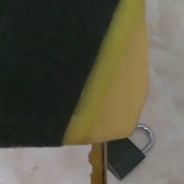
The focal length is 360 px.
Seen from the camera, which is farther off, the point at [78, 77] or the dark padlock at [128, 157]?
dark padlock at [128, 157]
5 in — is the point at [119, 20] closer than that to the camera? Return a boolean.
true
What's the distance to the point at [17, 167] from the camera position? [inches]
11.2
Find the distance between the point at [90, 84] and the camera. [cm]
6.4
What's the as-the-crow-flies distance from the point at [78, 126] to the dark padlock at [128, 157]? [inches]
8.9
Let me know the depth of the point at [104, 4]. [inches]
2.5
